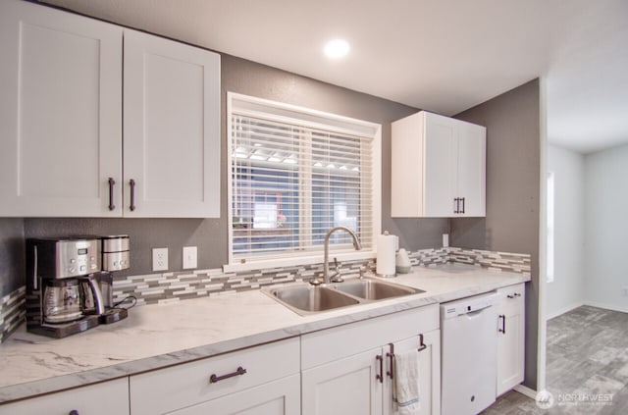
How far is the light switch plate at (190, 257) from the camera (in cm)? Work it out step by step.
Edges: (190, 246), (190, 269)
Real span ≈ 13.2 cm
Span in the image = 269 − 246 = 23 px
Focal length ≈ 290 px
Distance from the camera = focal length × real span / span in the image = 290 × 13.2 / 23 = 166.4 cm
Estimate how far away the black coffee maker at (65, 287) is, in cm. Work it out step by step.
Edges: (65, 237), (65, 336)
Real span ≈ 37.7 cm
Span in the image = 336 − 237 = 99 px
Distance from the camera = focal length × real span / span in the image = 290 × 37.7 / 99 = 110.4 cm
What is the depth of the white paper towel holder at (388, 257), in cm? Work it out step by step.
Edges: (386, 230), (384, 277)
Real span ≈ 35.4 cm
Span in the image = √((386 − 384)² + (277 − 230)²) = 47 px
Distance from the camera = focal length × real span / span in the image = 290 × 35.4 / 47 = 218.4 cm
